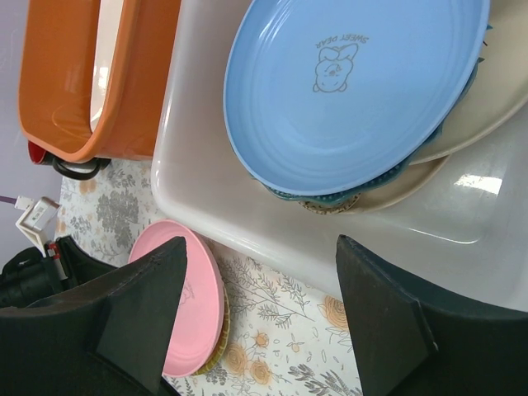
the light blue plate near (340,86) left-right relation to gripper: right
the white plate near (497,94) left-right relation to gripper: right
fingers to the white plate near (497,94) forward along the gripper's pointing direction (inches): 4.5
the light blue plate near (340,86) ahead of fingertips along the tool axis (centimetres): 13.3
